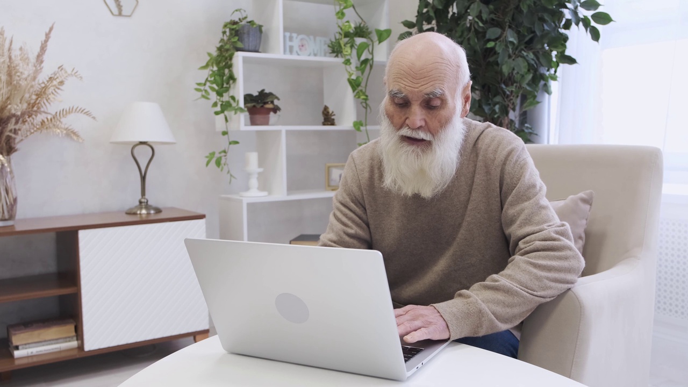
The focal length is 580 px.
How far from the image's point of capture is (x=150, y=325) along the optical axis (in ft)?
8.63

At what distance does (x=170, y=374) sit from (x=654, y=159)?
4.59 ft

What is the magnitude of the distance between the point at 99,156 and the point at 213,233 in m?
0.75

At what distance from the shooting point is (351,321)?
2.98 feet

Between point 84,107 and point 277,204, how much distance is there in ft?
3.85

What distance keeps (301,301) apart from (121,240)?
1.84 meters

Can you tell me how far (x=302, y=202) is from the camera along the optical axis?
3.56 m

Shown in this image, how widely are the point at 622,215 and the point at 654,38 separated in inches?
38.9

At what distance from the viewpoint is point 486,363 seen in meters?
1.02

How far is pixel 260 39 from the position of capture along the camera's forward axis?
3.00 metres

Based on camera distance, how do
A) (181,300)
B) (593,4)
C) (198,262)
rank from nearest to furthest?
1. (198,262)
2. (593,4)
3. (181,300)

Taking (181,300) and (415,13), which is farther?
(415,13)

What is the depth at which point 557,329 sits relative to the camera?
1228 millimetres

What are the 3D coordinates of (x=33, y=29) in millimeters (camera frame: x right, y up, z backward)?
(-1469, 773, -2746)

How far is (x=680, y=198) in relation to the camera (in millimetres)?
2258

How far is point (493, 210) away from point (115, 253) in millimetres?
1749

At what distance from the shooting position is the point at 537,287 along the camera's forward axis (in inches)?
48.4

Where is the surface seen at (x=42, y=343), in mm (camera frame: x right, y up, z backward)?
(-1292, -641, -2488)

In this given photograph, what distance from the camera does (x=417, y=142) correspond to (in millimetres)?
1476

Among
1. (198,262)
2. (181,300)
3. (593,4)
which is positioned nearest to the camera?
(198,262)

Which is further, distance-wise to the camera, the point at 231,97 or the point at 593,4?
the point at 231,97

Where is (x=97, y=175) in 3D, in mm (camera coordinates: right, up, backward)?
(-1247, 91, -2941)

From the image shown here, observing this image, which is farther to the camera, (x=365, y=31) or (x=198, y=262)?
(x=365, y=31)
